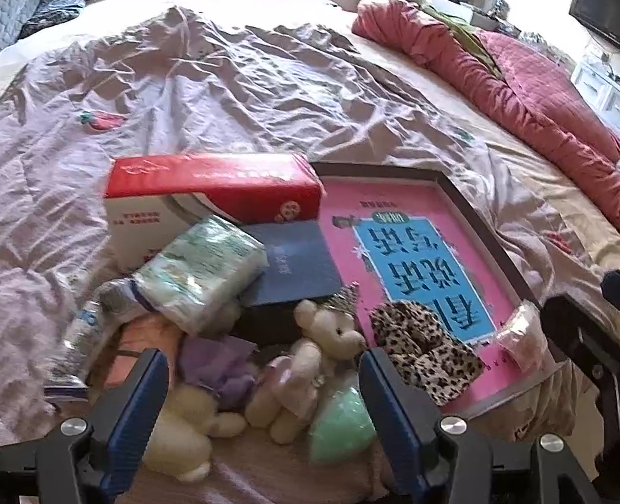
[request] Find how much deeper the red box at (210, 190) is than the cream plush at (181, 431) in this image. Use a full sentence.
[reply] The difference in camera distance, the red box at (210, 190) minus the cream plush at (181, 431), is 0.085 m.
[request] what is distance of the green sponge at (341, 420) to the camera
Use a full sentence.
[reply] In camera coordinates, the green sponge at (341, 420) has a depth of 0.206 m.
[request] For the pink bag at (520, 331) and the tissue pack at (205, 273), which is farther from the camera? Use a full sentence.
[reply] Comparing the pink bag at (520, 331) with the tissue pack at (205, 273), the object at greater depth is the pink bag.
